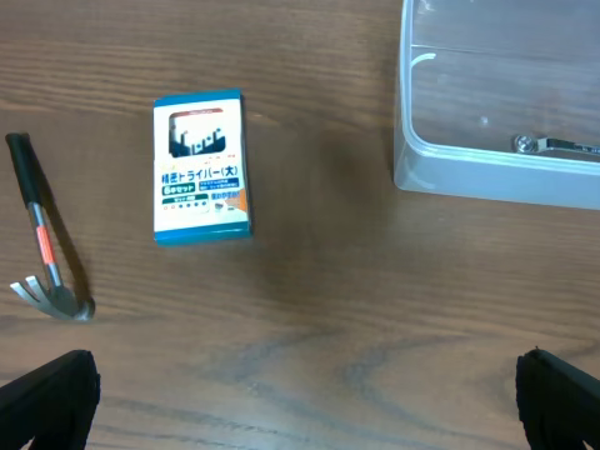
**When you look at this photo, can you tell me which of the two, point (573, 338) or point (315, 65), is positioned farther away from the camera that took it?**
Point (315, 65)

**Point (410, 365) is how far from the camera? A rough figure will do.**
~31 centimeters

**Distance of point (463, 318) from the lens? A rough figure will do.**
~32 centimeters

